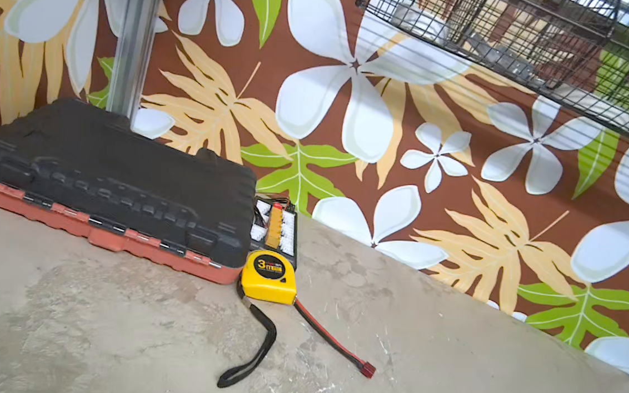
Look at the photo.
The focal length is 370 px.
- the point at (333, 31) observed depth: 0.561 meters
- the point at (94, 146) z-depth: 0.366 meters
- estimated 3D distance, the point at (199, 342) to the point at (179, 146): 0.411 meters
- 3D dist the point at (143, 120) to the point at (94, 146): 0.275 meters
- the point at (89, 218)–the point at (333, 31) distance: 0.411 meters
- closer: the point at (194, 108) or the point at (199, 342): the point at (199, 342)
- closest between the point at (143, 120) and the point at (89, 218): the point at (89, 218)
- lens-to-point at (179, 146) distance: 0.633 meters
